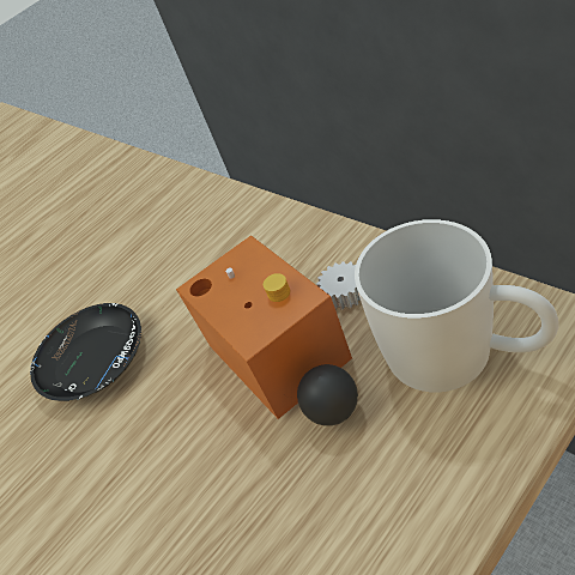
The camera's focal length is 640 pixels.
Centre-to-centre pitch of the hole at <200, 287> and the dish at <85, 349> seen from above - 13.3 centimeters
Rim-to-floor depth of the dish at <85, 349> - 1.3 centimeters
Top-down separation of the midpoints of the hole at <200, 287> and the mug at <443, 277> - 16.8 centimeters
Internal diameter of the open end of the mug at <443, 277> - 8.1 centimeters
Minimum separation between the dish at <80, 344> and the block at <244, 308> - 5.8 centimeters
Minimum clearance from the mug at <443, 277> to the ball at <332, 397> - 2.7 centimeters
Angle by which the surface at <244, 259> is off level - 0 deg
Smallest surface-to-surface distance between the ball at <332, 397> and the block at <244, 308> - 0.4 centimeters
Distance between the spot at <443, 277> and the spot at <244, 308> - 14.8 centimeters
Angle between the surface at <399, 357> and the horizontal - 86 deg
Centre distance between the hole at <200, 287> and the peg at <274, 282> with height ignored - 6.6 centimeters
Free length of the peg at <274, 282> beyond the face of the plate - 1.2 centimeters
